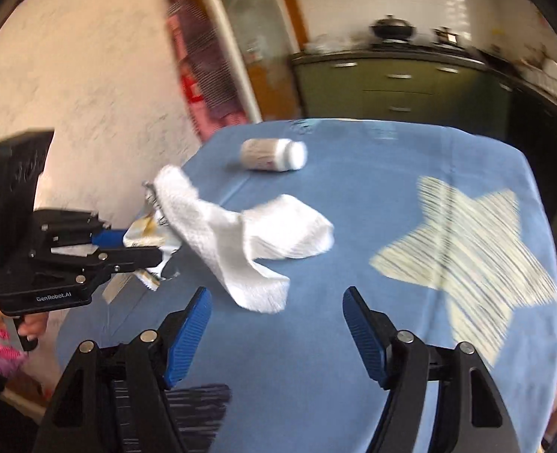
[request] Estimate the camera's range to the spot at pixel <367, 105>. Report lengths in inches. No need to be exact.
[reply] Looks like 48 inches.
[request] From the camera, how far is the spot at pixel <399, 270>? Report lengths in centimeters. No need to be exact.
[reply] Estimated at 17 centimeters.
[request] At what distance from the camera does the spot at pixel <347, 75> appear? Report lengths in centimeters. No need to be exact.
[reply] Depth: 112 centimeters.
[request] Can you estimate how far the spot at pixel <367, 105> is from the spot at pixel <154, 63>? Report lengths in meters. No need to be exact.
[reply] They're about 1.21 meters apart.
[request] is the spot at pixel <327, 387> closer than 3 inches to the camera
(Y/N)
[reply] N
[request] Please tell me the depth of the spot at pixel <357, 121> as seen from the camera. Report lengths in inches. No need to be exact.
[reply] Maybe 13 inches.
